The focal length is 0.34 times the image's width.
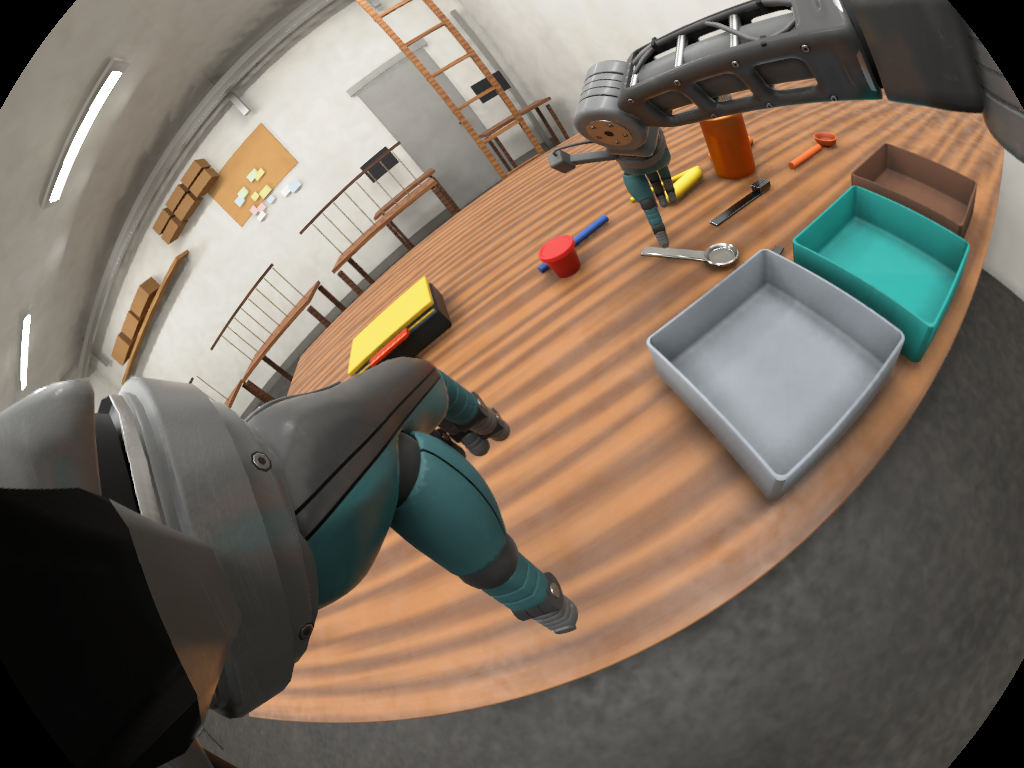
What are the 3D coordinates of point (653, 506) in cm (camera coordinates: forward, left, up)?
(29.9, -13.4, -11.6)

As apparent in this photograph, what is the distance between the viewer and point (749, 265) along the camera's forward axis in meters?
0.320

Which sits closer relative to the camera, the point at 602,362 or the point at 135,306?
the point at 602,362

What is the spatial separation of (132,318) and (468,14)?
6587 millimetres

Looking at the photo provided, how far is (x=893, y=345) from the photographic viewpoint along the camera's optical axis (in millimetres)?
185

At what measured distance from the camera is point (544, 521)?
0.353m

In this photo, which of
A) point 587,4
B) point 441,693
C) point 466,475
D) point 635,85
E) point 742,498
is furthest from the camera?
point 587,4

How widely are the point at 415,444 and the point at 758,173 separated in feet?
2.495

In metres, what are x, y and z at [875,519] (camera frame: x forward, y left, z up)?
(0.548, -1.028, -0.383)

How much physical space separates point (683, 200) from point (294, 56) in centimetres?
520.0

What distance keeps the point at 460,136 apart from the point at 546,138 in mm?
1199

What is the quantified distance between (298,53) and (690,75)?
5.338 metres

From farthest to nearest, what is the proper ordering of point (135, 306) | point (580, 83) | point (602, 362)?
point (135, 306) > point (580, 83) > point (602, 362)

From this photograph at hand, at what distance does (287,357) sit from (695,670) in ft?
20.015

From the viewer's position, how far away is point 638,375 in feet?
1.298

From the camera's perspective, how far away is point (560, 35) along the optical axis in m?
2.100

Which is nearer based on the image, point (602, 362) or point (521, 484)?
point (521, 484)

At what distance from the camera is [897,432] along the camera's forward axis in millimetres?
178

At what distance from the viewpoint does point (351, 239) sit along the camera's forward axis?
4236 mm

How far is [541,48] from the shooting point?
249.8 cm

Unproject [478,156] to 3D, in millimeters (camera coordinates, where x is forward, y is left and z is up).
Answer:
(4052, 455, 3090)

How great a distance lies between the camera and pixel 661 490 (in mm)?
304

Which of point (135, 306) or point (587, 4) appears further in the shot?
point (135, 306)
